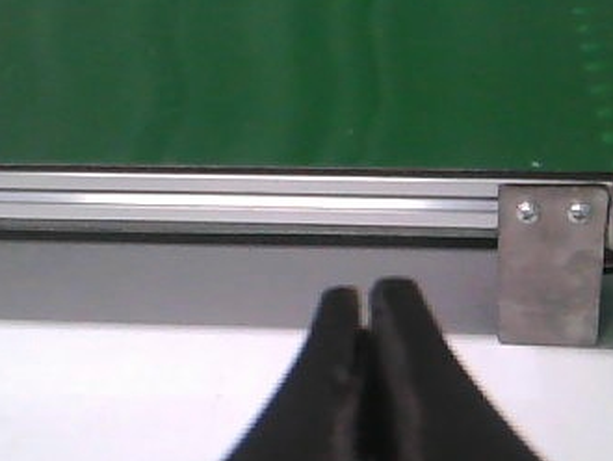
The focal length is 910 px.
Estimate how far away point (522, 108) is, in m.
0.315
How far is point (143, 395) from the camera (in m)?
0.312
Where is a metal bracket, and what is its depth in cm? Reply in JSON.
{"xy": [550, 223], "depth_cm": 28.7}
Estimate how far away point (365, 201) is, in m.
0.295
